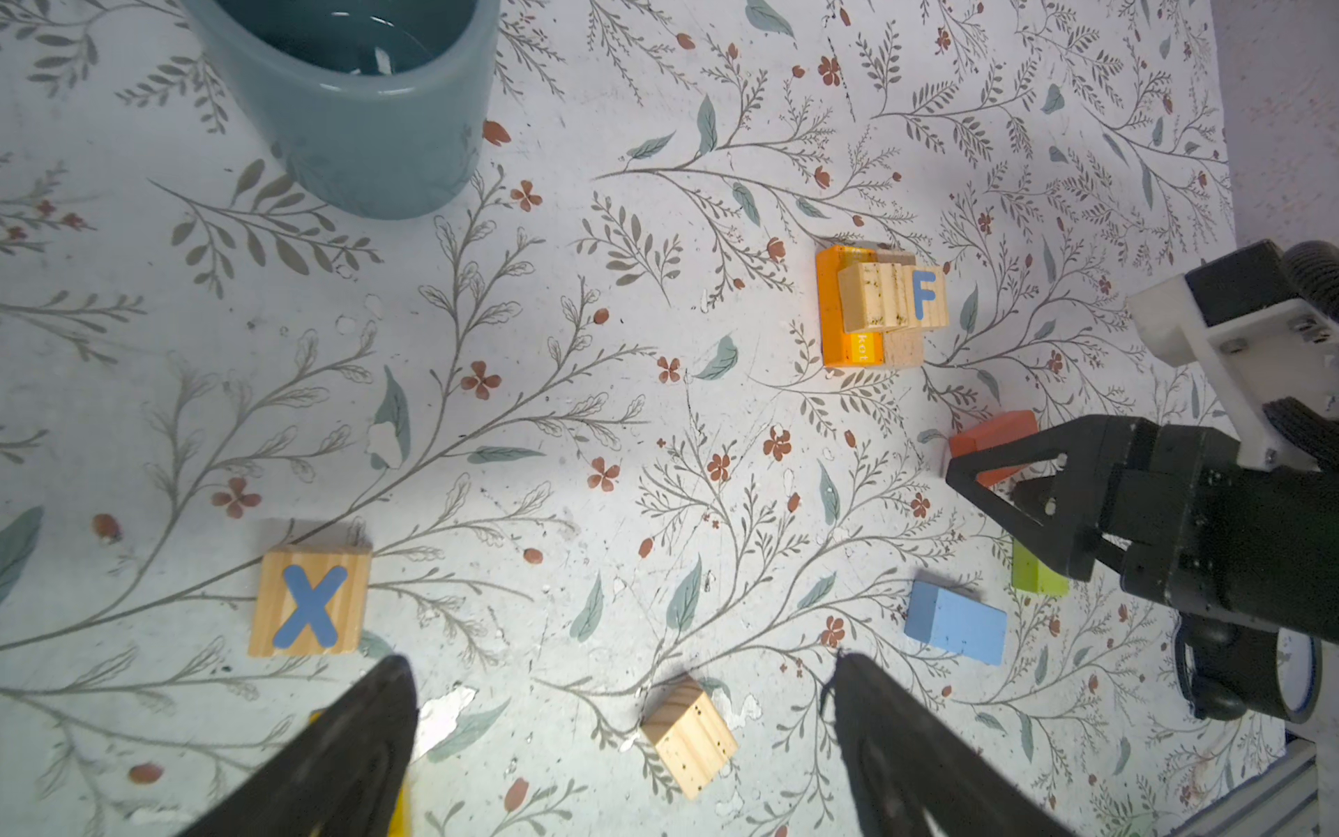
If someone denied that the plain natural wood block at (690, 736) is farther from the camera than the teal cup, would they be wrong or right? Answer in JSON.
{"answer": "wrong"}
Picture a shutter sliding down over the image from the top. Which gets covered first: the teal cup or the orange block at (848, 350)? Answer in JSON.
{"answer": "the teal cup"}
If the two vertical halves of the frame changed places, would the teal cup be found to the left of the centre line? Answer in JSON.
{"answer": "no"}
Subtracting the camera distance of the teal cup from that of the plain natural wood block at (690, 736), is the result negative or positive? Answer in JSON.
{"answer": "positive"}
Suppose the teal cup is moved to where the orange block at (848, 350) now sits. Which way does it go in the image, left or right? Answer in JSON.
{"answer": "right"}
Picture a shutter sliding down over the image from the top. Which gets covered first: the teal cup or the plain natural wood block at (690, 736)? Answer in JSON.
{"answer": "the teal cup"}
